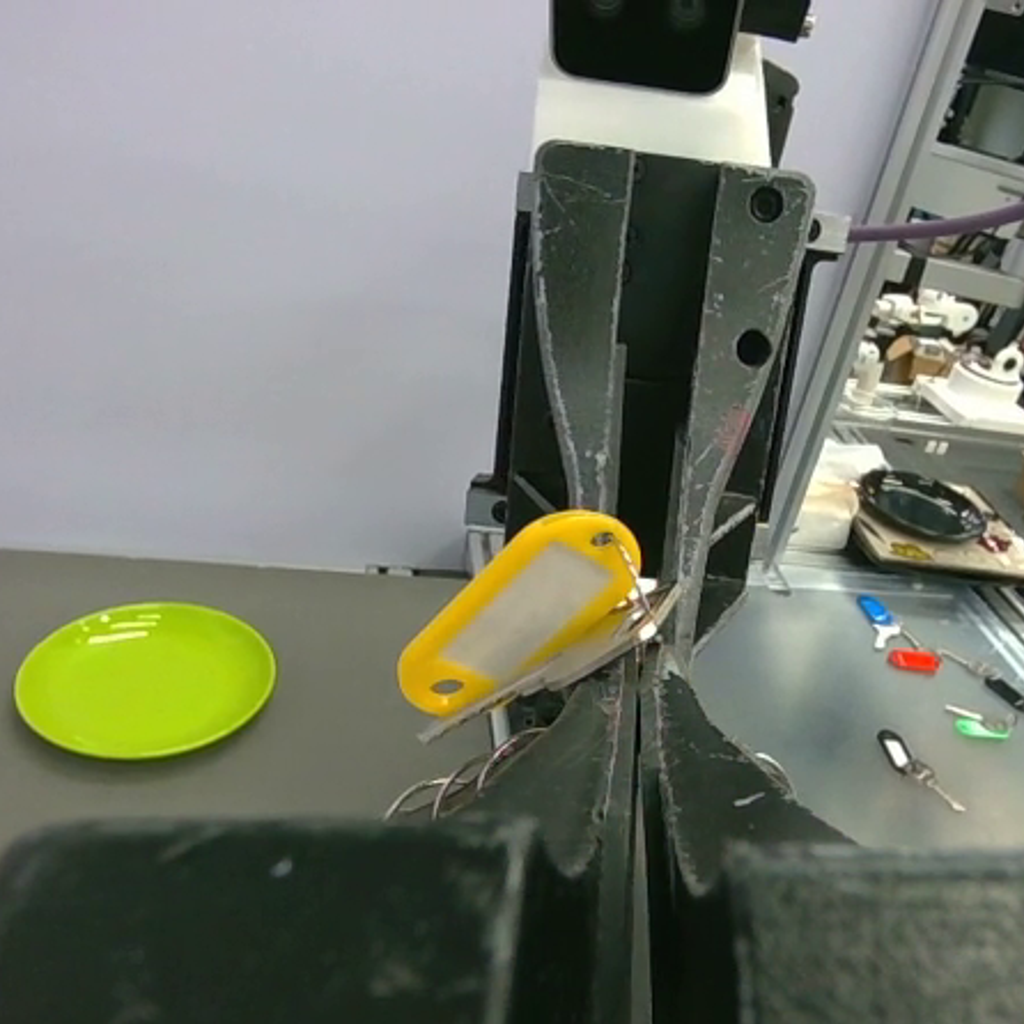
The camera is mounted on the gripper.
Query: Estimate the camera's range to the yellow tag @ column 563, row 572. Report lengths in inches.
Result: 5.9 inches.
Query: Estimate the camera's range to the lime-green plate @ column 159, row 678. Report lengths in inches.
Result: 23.4 inches.
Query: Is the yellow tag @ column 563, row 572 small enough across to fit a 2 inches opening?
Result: Yep.
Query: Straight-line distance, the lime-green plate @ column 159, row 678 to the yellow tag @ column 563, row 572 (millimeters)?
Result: 546 millimeters.
